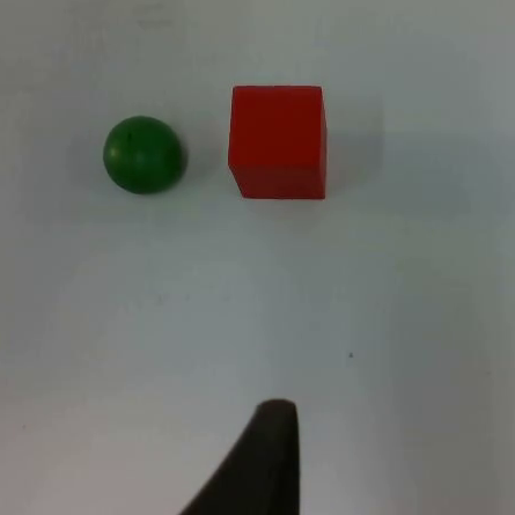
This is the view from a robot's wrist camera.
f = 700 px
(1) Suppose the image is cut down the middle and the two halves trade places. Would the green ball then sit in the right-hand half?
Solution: yes
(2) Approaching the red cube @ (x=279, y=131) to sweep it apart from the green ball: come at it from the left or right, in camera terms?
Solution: left
